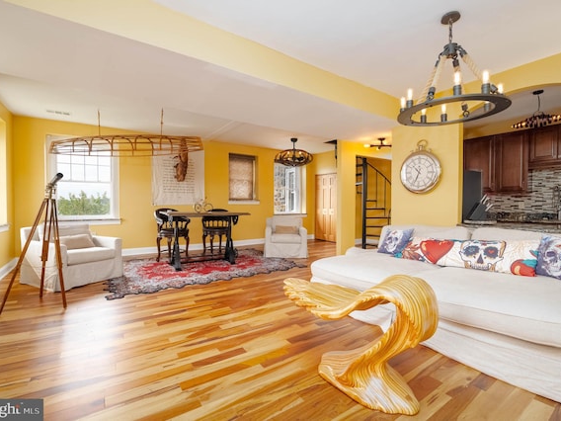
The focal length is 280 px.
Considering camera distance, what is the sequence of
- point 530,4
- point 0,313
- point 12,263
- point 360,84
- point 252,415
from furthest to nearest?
point 12,263 → point 360,84 → point 0,313 → point 530,4 → point 252,415

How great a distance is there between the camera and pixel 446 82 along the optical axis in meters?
3.36

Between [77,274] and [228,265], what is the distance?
2.04 meters

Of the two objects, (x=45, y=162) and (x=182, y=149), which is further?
(x=45, y=162)

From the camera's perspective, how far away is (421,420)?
1339 millimetres

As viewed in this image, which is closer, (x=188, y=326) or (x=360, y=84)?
(x=188, y=326)

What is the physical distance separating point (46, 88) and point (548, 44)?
5.56 m

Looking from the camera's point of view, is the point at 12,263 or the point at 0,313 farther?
the point at 12,263

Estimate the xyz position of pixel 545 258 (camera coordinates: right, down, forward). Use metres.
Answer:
(2.11, 0.38, 2.12)

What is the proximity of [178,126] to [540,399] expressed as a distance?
5815 mm

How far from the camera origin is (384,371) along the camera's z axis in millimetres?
1548

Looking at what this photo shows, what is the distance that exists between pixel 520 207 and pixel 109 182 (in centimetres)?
761

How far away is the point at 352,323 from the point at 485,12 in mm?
2773

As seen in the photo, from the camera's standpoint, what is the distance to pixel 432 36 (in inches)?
95.5

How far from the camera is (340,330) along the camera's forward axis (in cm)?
237

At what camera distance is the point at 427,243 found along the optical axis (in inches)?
110

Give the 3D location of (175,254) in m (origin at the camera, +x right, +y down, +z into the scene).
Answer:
(-1.67, 0.70, 4.51)

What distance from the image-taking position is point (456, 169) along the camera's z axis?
3469 millimetres

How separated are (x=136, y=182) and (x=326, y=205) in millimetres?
4761

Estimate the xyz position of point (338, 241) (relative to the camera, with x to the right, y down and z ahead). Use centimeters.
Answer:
(108, 57, 510)

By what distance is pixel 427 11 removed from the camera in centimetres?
211

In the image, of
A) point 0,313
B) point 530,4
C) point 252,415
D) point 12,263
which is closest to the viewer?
point 252,415

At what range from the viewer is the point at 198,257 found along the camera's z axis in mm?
5274
